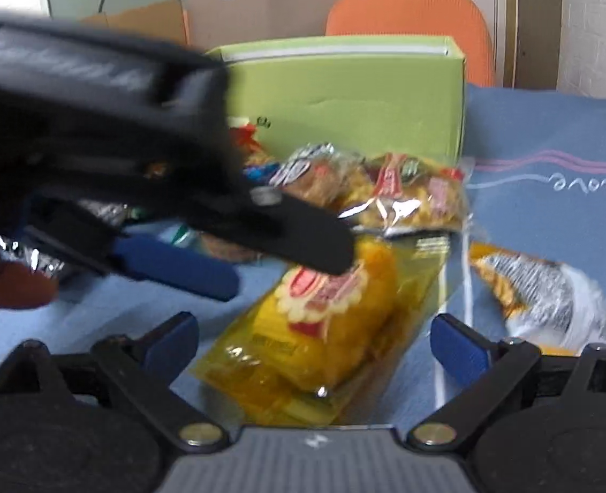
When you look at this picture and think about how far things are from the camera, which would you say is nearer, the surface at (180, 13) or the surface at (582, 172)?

The surface at (582, 172).

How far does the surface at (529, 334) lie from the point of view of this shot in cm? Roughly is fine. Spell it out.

Thirteen centimetres.

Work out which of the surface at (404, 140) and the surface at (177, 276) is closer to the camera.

The surface at (177, 276).

